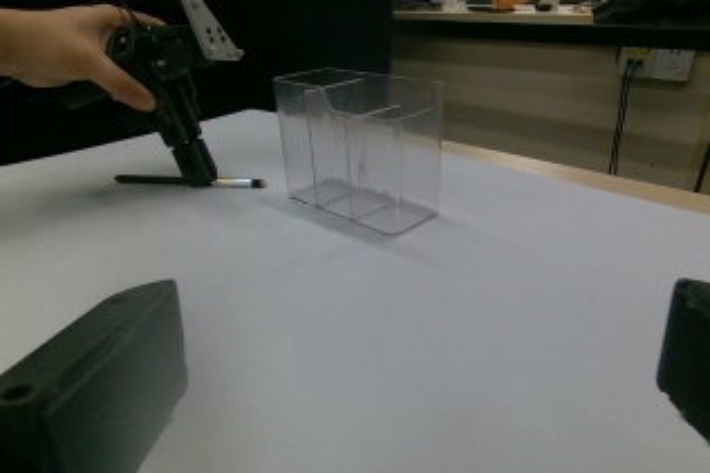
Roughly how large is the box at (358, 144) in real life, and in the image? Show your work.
Actual size ≈ 12.4 cm
Edge pixels: (358, 72), (358, 225)
Apparent size = 225 − 72 = 153 px
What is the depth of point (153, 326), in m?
0.077
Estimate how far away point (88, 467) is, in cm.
6.2
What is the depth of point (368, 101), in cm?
38.8
